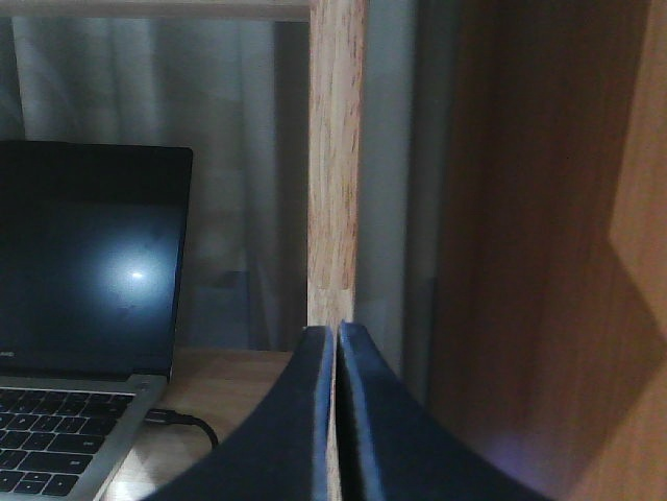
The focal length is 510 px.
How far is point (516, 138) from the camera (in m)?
0.457
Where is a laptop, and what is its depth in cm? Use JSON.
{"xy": [84, 271], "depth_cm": 49.0}
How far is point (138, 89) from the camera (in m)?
0.567
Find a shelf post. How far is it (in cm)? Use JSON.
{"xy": [334, 157], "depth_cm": 21.3}
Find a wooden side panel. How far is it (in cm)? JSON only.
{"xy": [542, 231], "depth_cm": 40.0}
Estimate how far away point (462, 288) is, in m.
0.602
